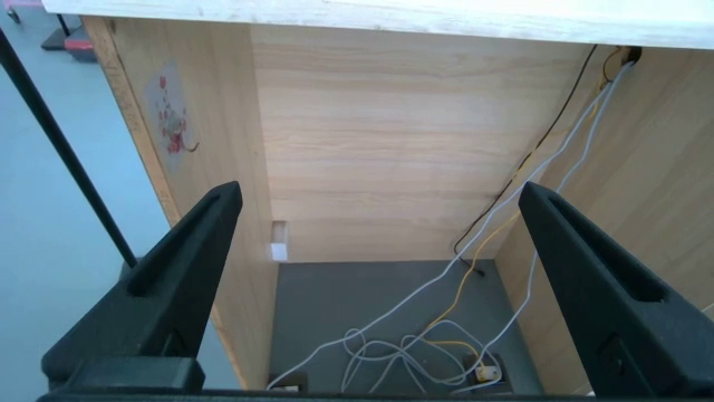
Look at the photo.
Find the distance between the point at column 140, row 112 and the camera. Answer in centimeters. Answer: About 25.4 centimetres
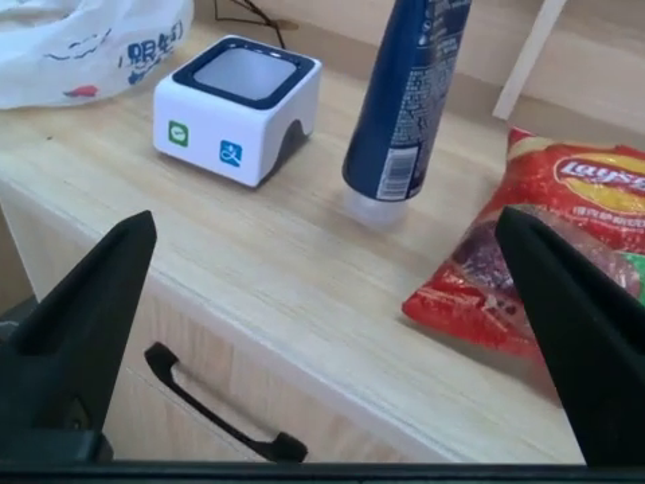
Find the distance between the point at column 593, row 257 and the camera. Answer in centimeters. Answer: About 22.9 centimetres
